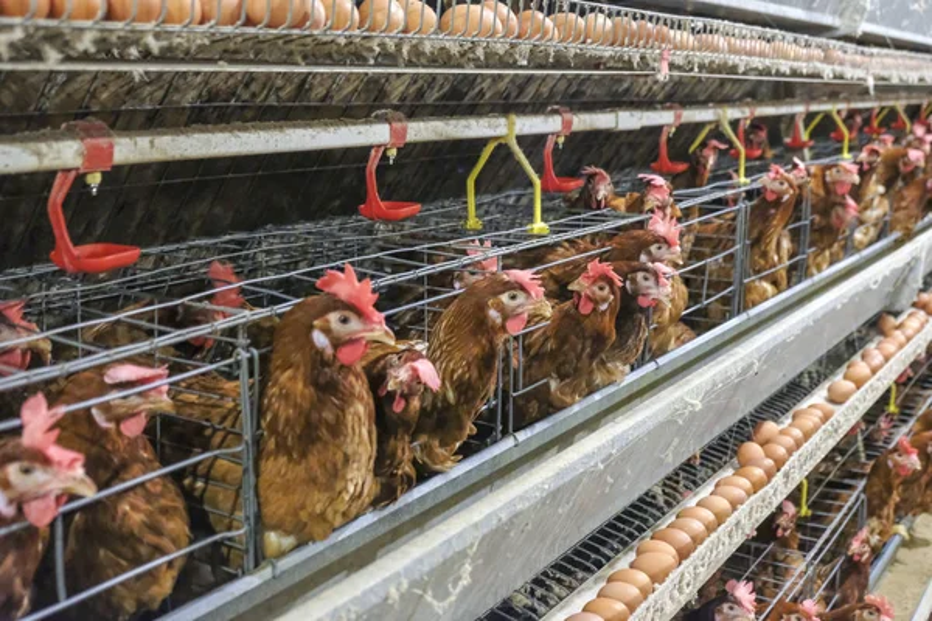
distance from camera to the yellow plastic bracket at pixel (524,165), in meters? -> 1.909m.
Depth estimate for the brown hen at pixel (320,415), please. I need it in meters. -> 1.353m.
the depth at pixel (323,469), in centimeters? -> 135.8cm.
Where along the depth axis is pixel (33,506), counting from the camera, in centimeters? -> 113.4cm.
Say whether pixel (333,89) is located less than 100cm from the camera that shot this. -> No.
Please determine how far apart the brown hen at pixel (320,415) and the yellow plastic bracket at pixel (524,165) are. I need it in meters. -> 0.670m.
